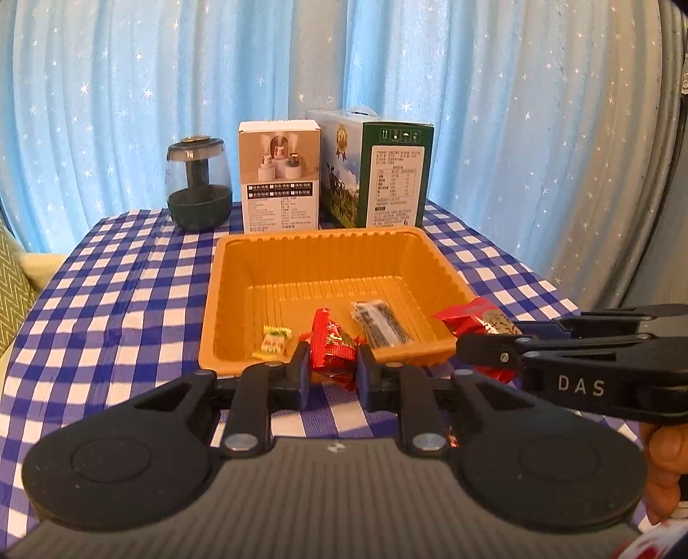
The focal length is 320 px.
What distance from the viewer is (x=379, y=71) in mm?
676

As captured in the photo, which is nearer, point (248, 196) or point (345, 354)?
point (345, 354)

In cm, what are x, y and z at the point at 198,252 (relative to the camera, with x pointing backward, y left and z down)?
(-49.2, 22.5, -3.3)

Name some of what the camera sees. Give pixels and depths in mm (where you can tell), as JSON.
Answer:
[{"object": "white box", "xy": [280, 176], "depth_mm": 511}, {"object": "black-and-clear packet", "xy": [379, 323]}, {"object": "small red candy", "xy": [332, 344], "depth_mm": 143}, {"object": "green box", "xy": [379, 172], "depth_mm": 467}, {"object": "orange tray", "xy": [241, 275], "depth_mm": 399}, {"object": "yellow-green candy", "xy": [275, 340], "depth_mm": 327}]

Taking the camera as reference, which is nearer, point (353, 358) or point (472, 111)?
point (353, 358)

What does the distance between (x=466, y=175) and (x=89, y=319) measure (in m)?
0.917

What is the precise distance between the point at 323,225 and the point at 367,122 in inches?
8.86

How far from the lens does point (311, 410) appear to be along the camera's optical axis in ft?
0.895

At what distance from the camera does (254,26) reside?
2.059ft

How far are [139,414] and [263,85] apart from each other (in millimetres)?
863

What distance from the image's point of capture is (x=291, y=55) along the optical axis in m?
0.593

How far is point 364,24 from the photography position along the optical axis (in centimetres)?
62.0

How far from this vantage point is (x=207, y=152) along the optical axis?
0.508 meters

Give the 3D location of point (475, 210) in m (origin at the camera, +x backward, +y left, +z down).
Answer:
(-0.881, -0.415, -0.183)

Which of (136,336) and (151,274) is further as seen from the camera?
(151,274)

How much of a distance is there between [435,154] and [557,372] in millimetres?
796

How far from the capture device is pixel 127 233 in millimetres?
543

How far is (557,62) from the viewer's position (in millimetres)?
591
